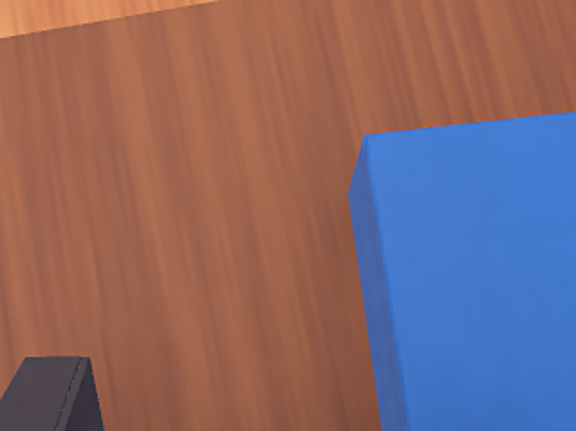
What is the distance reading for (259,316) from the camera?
222 mm

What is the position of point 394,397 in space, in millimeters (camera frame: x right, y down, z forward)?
(22, 37, 187)

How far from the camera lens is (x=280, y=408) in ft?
0.71

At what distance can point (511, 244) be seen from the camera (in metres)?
0.18

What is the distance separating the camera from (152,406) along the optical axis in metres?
0.22

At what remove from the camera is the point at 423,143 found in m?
0.19

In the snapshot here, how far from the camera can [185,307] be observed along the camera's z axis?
222mm

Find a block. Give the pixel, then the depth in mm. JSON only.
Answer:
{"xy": [548, 330], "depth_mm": 178}

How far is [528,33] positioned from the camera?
0.795 feet

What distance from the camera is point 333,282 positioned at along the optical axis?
22.4cm

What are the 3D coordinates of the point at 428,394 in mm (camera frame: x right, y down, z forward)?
(27, 34, 174)
